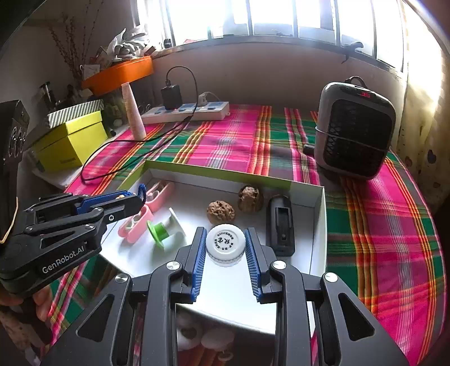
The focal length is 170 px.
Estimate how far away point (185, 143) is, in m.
0.32
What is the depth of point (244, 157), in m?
0.27
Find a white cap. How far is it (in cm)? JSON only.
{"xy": [225, 244], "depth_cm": 10.8}
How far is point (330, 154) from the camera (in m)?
0.20
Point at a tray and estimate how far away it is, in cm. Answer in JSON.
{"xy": [317, 225], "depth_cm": 15.8}
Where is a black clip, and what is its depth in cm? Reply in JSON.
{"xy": [279, 225], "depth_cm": 15.5}
